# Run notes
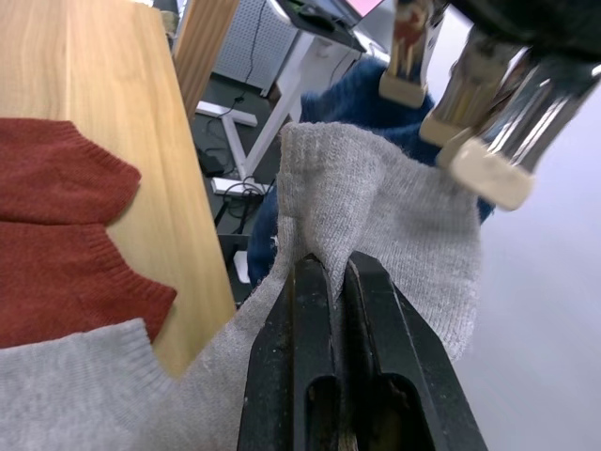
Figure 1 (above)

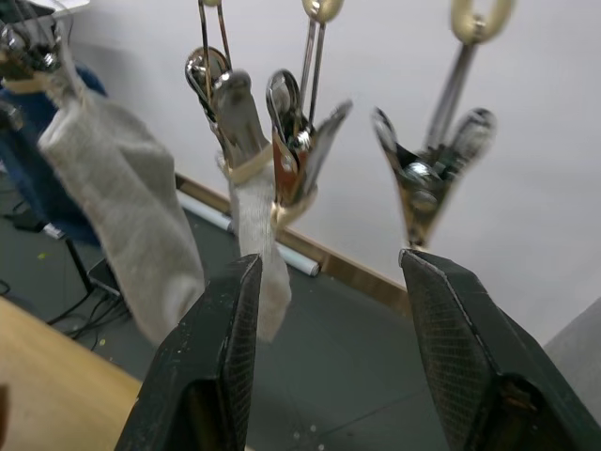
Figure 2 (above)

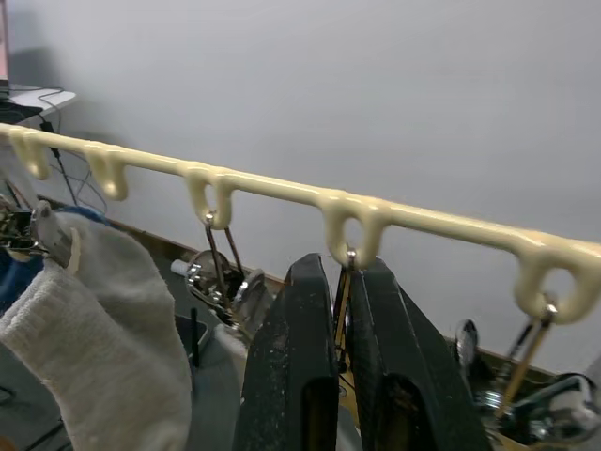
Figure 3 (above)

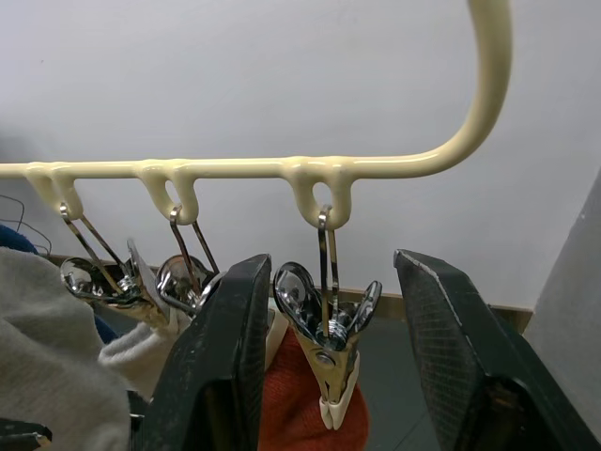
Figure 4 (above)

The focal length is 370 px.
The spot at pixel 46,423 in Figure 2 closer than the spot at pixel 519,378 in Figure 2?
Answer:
No.
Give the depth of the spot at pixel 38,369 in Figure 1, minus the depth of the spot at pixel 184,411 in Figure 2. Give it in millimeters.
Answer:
112 mm.
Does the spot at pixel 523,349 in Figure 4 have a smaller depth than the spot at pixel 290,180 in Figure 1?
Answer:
Yes.
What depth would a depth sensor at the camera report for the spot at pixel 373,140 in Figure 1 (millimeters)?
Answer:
Around 110 mm.
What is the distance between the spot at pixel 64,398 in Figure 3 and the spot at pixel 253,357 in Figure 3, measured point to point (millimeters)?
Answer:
Around 178 mm.
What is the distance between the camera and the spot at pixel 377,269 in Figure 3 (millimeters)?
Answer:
Around 84 mm.
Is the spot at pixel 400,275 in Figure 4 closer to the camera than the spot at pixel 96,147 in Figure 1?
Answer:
Yes.
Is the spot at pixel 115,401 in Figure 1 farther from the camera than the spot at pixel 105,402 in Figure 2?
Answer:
No.
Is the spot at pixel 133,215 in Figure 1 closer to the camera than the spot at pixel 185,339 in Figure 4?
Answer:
No.
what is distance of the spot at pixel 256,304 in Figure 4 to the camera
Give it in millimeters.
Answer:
Around 78 mm.
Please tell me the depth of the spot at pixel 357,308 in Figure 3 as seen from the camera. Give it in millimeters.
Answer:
Around 76 mm.
